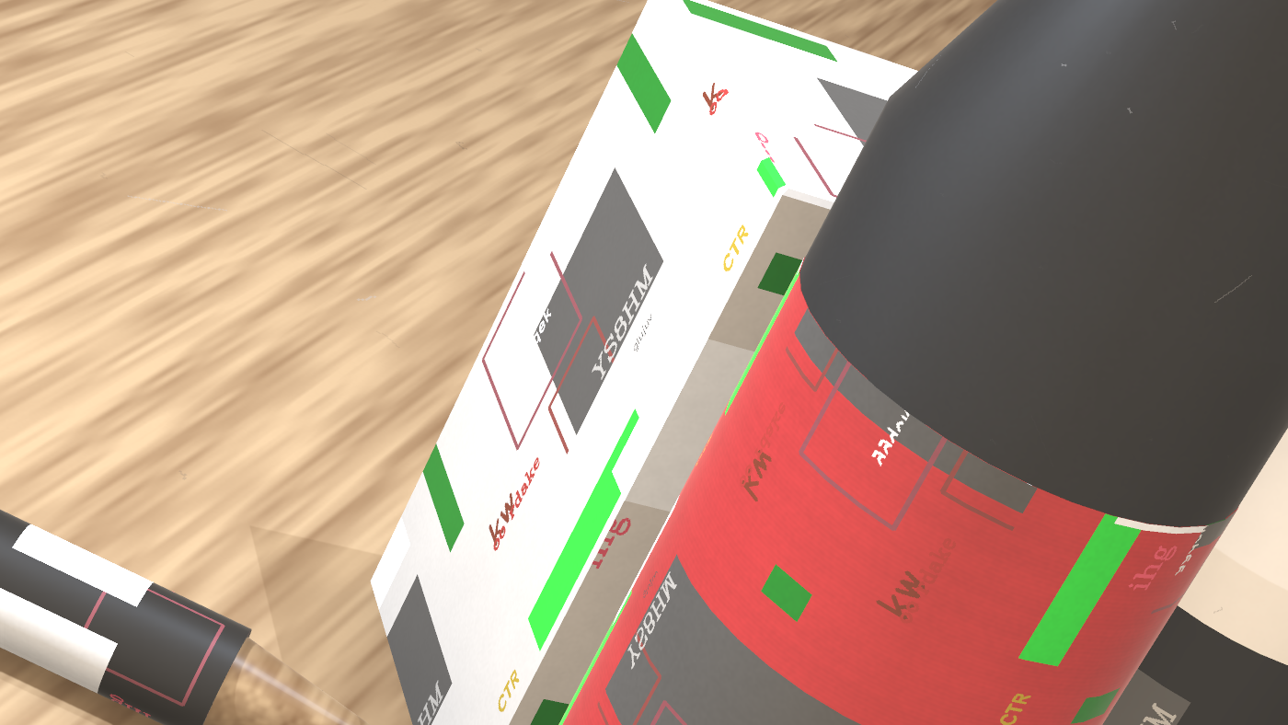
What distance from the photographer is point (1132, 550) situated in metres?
0.317

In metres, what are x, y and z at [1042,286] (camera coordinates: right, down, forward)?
(0.043, -0.008, 0.303)

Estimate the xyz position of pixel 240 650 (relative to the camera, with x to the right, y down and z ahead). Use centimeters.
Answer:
(-5.7, 4.1, 39.7)

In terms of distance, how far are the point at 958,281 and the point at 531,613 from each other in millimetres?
114

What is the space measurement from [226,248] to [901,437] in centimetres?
25.5

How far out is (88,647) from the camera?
392 millimetres

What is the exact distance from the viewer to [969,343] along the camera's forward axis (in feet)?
1.010

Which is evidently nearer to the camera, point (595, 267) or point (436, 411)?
point (595, 267)

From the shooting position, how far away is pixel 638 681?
1.124ft

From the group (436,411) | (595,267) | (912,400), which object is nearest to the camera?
(912,400)

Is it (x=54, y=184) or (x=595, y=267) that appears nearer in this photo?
(x=595, y=267)

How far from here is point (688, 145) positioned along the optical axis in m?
0.390

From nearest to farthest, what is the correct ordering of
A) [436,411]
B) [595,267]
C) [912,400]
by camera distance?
[912,400] → [595,267] → [436,411]

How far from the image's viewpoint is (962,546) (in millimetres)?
314

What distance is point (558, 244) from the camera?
16.62 inches

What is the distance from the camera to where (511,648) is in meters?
0.402

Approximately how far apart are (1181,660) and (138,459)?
0.566 feet

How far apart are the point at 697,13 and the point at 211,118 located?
0.682 feet

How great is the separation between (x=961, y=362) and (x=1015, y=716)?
46 millimetres

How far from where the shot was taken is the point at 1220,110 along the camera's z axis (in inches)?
11.79

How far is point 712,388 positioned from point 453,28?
1.128 feet

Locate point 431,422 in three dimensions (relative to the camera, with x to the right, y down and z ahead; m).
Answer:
(-0.040, 0.011, 0.517)

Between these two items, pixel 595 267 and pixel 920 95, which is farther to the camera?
pixel 595 267
